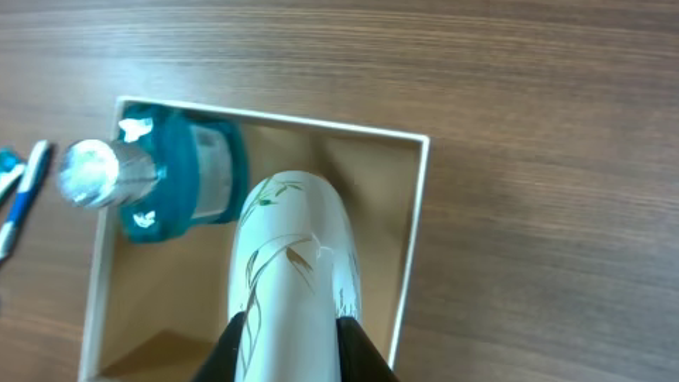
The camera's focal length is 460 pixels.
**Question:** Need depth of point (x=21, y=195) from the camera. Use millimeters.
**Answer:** 377mm.

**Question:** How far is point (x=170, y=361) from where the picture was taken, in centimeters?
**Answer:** 32.7cm.

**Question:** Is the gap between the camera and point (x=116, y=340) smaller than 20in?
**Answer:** Yes.

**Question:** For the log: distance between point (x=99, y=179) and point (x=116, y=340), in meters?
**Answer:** 0.153m.

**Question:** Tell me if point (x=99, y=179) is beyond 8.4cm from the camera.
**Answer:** Yes.

